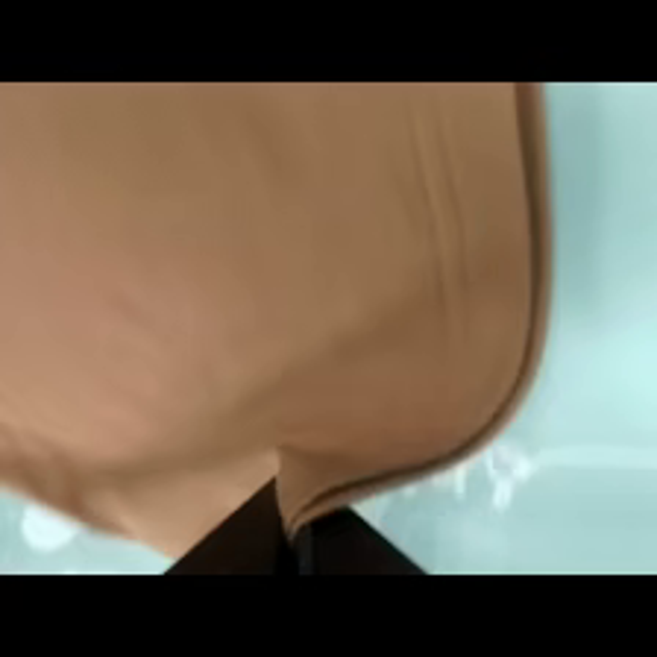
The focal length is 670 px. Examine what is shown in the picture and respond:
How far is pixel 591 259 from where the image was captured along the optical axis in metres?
0.157

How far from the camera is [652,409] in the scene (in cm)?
16.8

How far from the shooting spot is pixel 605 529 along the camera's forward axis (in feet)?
0.642

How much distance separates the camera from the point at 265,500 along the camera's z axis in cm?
17.4

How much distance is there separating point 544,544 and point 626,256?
0.324ft

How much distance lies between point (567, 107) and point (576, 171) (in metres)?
0.014

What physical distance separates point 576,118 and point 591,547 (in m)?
0.125

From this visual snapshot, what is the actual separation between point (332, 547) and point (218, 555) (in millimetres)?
25

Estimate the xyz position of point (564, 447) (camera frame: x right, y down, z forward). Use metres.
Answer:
(0.078, 0.023, 0.187)

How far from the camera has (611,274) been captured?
0.511ft

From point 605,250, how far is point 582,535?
0.092 meters

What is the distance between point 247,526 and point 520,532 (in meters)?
0.102

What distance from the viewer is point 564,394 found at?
0.586 ft

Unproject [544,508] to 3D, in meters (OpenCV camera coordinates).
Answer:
(0.078, 0.043, 0.202)

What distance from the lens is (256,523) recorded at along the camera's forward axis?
157 millimetres

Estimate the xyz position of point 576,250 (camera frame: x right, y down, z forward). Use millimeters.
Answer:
(68, -27, 157)

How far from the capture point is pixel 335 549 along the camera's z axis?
0.469ft

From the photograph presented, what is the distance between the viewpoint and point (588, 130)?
0.467 ft
